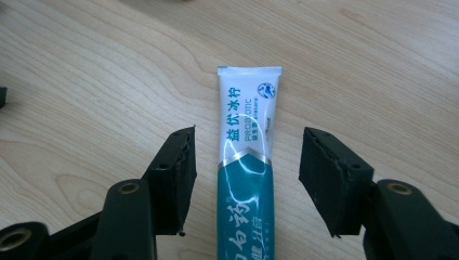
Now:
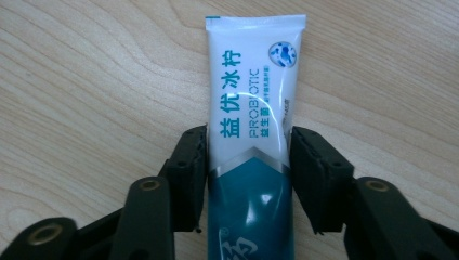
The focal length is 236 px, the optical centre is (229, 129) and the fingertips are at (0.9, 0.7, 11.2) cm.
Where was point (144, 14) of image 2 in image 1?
[176, 63]
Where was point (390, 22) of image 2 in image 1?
[338, 71]
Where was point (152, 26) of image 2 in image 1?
[181, 71]
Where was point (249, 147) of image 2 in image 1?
[245, 147]
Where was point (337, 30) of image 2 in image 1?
[303, 76]
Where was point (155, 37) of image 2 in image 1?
[183, 78]
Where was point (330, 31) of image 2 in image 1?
[299, 76]
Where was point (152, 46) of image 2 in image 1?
[181, 83]
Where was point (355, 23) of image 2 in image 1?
[315, 71]
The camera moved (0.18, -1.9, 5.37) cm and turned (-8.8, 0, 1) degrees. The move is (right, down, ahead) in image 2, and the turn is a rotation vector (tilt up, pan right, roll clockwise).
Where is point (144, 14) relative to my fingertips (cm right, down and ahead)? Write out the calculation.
Same point in image 1: (176, 63)
Lens distortion: small, but the parallax is too slight for a reliable depth
Estimated depth ≈ 12.0 cm
Right of the camera = (x − centre x) × depth / focal length = (144 − 229) × 12.0 / 236 = -4.3 cm
Down from the camera = (y − centre y) × depth / focal length = (14 − 129) × 12.0 / 236 = -5.8 cm
Offset = (right, down, depth) − fingertips = (-4.3, -5.8, 12.0) − (0.9, 0.7, 11.2) = (-5.2, -6.5, 0.8) cm
Is that point where the fingertips would close? no
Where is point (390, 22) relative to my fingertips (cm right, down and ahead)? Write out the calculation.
Same point in image 1: (338, 71)
Lens distortion: small
Without the rotation = (338, 71) rotated by (8.8, 0, -1) degrees = (342, 29)
Disparity in x = 342 − 390 = -48 px
Pixels from centre = 342 − 229 = 113 px
Depth = (focal length × move right − pixels from centre × move ahead) / disparity = (236 × 0.18 − 113 × 5.37) / (-48) = (42.48 − 606.81) / (-48) = -564.33 / (-48) = 11.8 cm
Right of the camera ≈ 8.2 cm
Down from the camera ≈ -5.4 cm
Offset = (right, down, depth) − fingertips = (8.2, -5.4, 11.8) − (0.9, 0.7, 11.2) = (7.3, -6.1, 0.6) cm
Is that point where the fingertips would close? no
